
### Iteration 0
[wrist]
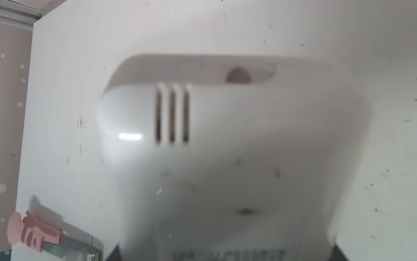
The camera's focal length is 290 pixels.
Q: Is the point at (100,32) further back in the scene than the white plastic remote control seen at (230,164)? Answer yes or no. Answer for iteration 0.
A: Yes

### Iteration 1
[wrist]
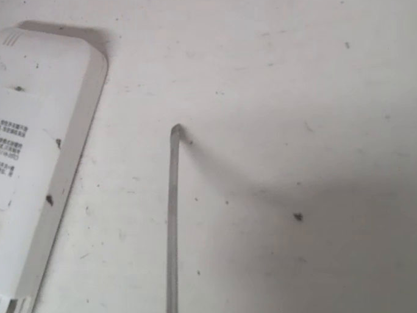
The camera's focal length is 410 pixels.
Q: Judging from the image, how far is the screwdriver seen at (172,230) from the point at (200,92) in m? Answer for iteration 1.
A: 0.047
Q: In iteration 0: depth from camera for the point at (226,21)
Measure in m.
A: 0.277

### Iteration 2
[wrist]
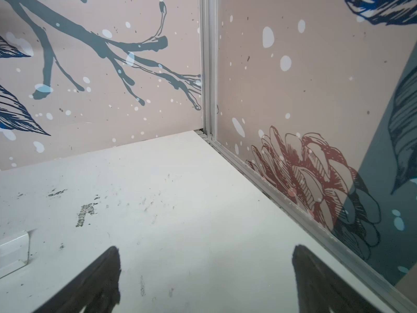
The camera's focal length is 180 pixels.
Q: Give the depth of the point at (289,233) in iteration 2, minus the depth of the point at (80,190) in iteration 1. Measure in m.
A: 0.094
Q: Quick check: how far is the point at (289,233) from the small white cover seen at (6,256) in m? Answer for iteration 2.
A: 0.375
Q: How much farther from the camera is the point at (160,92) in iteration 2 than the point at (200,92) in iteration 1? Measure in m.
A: 0.361
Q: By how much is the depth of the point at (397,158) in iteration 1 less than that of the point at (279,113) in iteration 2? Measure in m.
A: 0.213
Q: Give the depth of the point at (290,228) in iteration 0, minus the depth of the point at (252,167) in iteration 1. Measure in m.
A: -0.071
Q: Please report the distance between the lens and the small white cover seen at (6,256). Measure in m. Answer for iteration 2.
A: 0.227
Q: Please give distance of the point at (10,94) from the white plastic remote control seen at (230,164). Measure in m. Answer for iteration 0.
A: 0.737
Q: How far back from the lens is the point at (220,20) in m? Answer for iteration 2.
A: 0.435
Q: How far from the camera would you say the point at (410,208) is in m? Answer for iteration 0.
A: 0.181
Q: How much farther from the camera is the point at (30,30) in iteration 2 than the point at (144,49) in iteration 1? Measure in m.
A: 0.194
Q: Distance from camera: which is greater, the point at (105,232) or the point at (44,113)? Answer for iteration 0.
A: point at (44,113)
